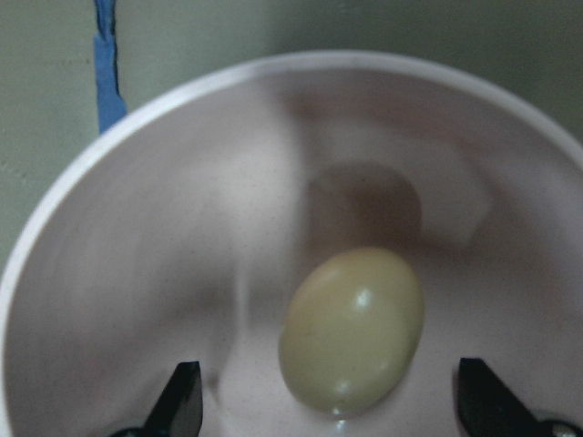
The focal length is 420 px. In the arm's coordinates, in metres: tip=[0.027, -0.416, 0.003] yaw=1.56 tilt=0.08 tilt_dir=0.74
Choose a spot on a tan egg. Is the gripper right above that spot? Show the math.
Tan egg: at (352, 325)
Going straight down, the gripper lands at: (326, 371)
Gap right in the picture ≈ 0.006 m
Gap up in the picture ≈ 0.029 m
Picture right, in the arm's axes = (cos(yaw), sin(yaw)) = (cos(1.56), sin(1.56)) = (0.011, 1.000)
Picture up, in the arm's axes = (-sin(yaw), cos(yaw)) = (-1.000, 0.011)
Move = gap right · picture right + gap up · picture up = 0.006 · (0.011, 1.000) + 0.029 · (-1.000, 0.011) = (-0.029, 0.006) m
Goal = tip + move = (0.027, -0.416) + (-0.029, 0.006) = (-0.002, -0.410) m
Length of the move = √((-0.029)² + 0.006²) = 0.030 m
Lined up (within 0.02 m)? 0.030 ≥ 0.02, so no
